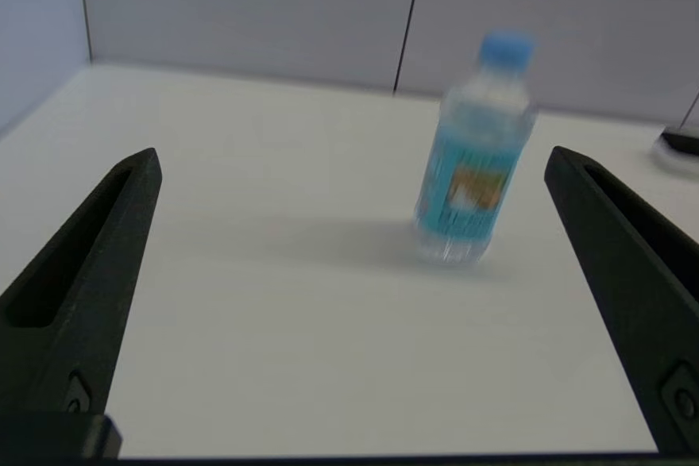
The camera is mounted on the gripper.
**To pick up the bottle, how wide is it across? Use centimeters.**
5.8cm.

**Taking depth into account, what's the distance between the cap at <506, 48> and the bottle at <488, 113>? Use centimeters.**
4.3cm.

